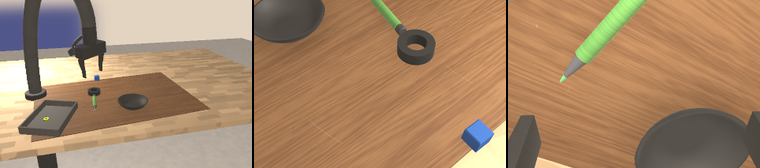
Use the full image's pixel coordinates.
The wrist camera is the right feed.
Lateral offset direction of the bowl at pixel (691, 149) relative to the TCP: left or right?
right
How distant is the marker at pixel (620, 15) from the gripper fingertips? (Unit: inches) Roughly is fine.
about 4 inches
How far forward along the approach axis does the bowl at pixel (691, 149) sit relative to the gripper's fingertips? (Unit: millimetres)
about 123 millimetres
